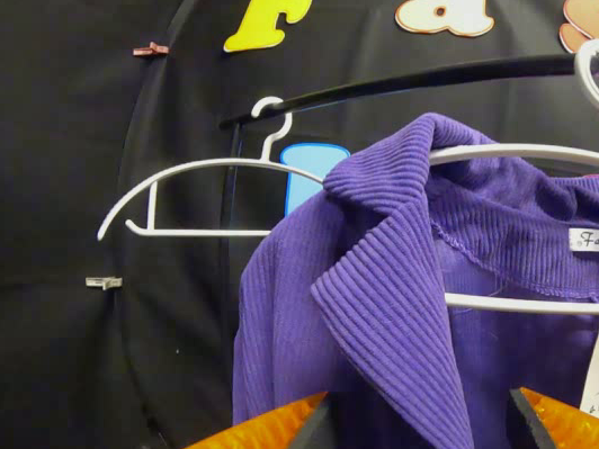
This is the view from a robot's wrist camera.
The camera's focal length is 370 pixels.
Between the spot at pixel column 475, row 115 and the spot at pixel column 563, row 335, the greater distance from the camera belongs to the spot at pixel column 475, row 115.
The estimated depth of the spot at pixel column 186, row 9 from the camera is 96.1 cm.
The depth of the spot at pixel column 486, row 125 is 61.6 cm.
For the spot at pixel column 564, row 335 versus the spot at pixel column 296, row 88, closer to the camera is the spot at pixel column 564, row 335.
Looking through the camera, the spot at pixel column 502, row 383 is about 17.9 cm away.
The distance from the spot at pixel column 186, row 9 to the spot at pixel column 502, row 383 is 131.3 cm.
